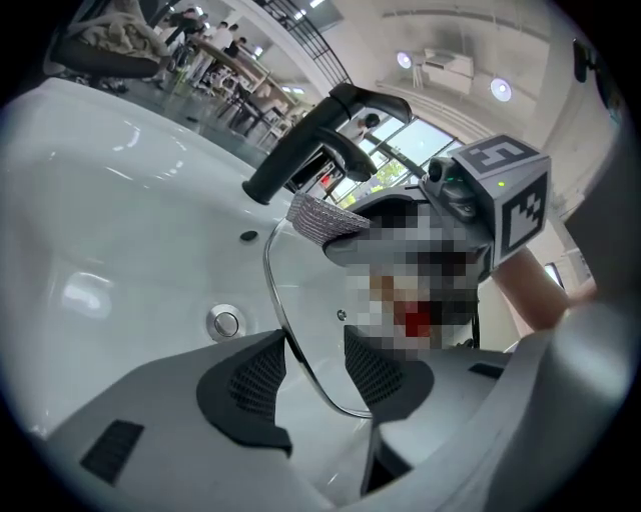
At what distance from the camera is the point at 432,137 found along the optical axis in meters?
3.20

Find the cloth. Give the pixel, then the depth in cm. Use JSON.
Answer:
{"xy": [322, 218], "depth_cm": 11.9}

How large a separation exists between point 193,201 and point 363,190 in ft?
15.50

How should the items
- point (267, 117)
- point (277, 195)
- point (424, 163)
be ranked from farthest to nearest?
point (424, 163)
point (267, 117)
point (277, 195)

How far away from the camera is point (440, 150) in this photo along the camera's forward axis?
3.06 meters

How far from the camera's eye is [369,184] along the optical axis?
163.36 inches

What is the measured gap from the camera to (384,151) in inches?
157.13

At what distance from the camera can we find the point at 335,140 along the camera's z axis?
0.432 ft

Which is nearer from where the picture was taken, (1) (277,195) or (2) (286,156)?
(2) (286,156)

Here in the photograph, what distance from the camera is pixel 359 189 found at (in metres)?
4.31

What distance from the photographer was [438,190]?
106mm

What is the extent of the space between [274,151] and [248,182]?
5.1 cm

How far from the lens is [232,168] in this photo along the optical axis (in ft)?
0.57

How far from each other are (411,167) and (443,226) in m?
4.84

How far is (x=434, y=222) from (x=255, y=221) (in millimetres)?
180

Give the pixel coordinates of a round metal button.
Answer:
(226, 323)

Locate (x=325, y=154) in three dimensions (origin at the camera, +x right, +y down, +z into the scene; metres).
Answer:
(0.106, -1.172, 1.654)

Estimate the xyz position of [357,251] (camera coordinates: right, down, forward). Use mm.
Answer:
(32, 1, 116)

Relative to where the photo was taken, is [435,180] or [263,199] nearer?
[435,180]
